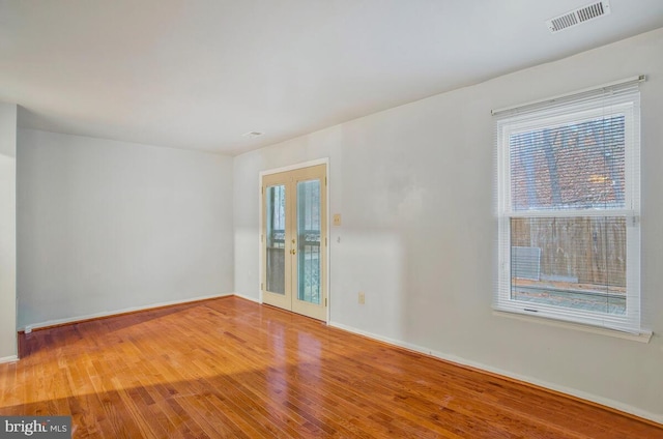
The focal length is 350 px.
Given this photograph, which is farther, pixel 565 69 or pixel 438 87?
pixel 438 87

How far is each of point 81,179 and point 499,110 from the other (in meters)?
5.28

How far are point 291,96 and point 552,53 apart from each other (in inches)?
87.0

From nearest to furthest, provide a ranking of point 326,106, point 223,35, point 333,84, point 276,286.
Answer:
point 223,35, point 333,84, point 326,106, point 276,286

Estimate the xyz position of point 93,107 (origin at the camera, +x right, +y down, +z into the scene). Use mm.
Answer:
(-2489, -1177, 3703)

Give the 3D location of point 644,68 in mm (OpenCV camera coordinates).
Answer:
(2132, -1026, 2406)

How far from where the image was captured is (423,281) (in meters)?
3.59

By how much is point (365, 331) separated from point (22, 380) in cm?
326

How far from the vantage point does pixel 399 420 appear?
239cm

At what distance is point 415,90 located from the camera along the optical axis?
132 inches

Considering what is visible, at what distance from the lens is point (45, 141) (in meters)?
4.63

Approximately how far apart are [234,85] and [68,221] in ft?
11.1

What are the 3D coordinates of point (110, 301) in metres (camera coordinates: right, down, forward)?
(-3.21, 1.20, 5.14)

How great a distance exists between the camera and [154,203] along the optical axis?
5.57 metres

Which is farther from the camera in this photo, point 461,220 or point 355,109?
point 355,109

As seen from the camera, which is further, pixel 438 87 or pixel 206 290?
pixel 206 290

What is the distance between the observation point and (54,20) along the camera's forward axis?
7.04 feet

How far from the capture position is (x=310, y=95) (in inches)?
136

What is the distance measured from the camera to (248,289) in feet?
20.3

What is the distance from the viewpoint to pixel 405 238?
3.76 m

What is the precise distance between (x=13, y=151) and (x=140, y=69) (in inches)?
74.1

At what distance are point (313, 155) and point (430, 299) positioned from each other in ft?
8.17

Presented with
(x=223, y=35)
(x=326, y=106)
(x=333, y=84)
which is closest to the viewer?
(x=223, y=35)
